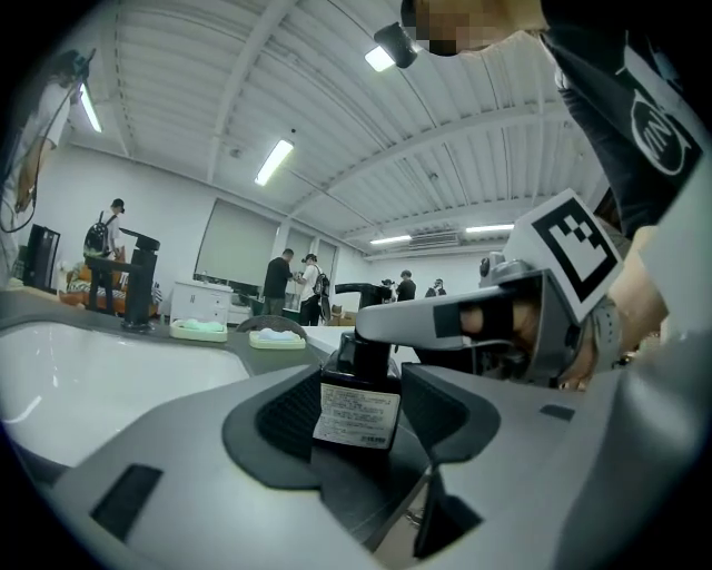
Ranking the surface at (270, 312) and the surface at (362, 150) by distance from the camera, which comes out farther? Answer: surface at (270, 312)
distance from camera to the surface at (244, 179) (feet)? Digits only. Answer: 8.5
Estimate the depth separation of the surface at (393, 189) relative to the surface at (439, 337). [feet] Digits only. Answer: 8.5
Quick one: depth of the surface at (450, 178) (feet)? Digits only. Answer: 7.1
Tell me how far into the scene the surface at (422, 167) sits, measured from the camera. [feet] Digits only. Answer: 6.8
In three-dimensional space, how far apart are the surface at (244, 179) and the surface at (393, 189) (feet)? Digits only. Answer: 9.4
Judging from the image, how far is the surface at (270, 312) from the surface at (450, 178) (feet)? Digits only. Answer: 11.6
